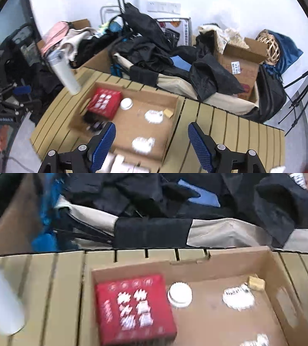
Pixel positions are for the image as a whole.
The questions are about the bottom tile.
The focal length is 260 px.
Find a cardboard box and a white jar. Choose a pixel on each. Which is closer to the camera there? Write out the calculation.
Cardboard box: pixel (293, 306), depth ~ 34.0 cm
White jar: pixel (179, 294), depth ~ 40.6 cm
Depths: 34.0 < 40.6
Answer: cardboard box
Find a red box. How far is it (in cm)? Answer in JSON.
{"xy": [133, 308], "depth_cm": 38.0}
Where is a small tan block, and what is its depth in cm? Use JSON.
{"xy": [256, 281], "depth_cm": 41.8}
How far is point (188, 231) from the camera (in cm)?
52.1
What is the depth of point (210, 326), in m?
0.391
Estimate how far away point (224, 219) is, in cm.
49.7
